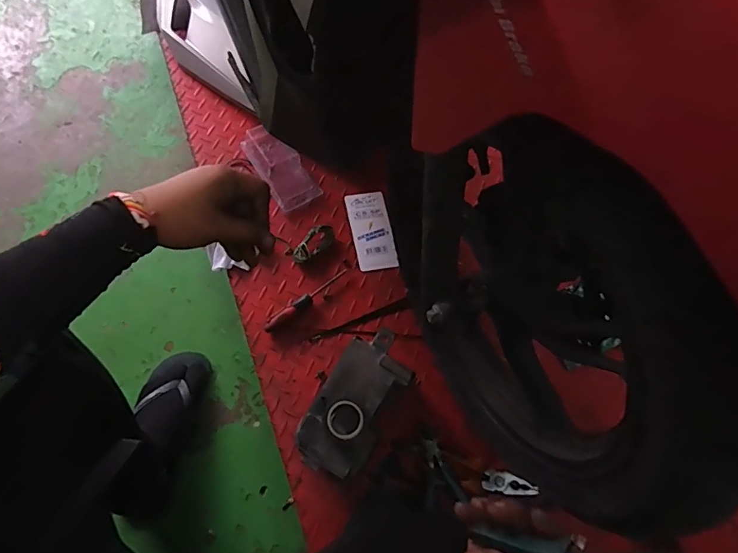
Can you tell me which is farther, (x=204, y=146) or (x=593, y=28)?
(x=204, y=146)

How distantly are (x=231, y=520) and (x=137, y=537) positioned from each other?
0.155 m

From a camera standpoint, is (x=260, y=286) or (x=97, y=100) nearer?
(x=260, y=286)

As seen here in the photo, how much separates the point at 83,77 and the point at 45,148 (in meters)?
0.209

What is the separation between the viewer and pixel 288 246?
782 mm

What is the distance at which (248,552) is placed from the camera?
0.745m

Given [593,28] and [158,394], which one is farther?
[158,394]

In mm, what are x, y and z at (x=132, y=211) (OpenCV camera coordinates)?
(-195, -54, 360)

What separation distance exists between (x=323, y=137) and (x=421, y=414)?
41.4 centimetres

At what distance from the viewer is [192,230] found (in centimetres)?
40.0

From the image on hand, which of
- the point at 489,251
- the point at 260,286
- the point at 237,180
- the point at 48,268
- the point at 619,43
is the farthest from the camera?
the point at 260,286

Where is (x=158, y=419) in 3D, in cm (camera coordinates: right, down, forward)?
(-34.8, 23.5, 74.9)

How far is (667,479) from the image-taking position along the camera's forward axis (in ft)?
1.195

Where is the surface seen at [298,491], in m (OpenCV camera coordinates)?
(-0.100, 0.291, 0.651)

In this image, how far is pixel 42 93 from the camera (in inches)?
39.66

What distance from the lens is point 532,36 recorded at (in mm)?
240

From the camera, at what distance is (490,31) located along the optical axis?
25.6 cm

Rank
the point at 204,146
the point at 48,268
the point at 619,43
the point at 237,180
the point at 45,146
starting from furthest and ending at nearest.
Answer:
1. the point at 45,146
2. the point at 204,146
3. the point at 237,180
4. the point at 48,268
5. the point at 619,43

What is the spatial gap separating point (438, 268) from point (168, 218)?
0.907 ft

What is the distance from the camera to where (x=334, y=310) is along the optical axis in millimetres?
757

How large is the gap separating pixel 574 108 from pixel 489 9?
0.236ft

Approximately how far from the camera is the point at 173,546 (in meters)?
0.739

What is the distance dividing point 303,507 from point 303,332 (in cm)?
23.9
